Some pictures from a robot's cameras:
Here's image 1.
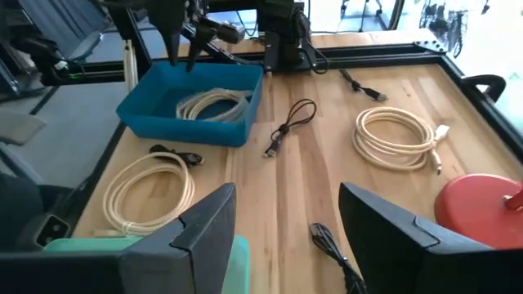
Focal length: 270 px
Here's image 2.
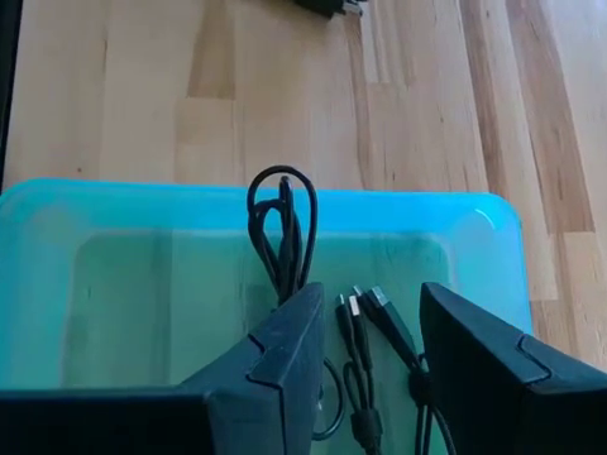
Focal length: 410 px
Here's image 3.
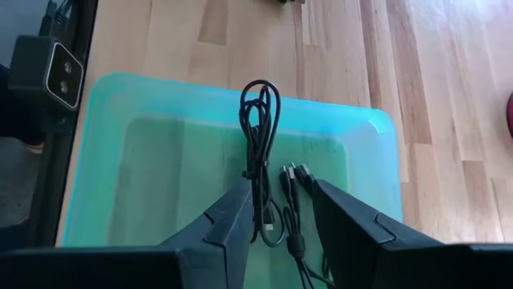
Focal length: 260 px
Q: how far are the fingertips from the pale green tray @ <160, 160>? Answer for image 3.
Something like 17.1 cm.
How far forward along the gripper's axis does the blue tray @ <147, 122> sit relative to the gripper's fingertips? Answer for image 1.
Estimated 36.7 cm.
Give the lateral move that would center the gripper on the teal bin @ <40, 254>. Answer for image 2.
16.5 cm left, roughly.
